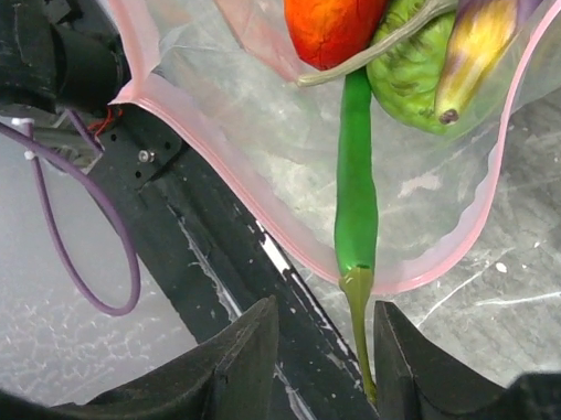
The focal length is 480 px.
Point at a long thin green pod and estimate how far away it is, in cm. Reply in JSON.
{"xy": [358, 211], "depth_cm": 17.8}
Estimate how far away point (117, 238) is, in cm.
43.9
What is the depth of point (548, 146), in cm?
32.0
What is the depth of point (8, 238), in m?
0.483
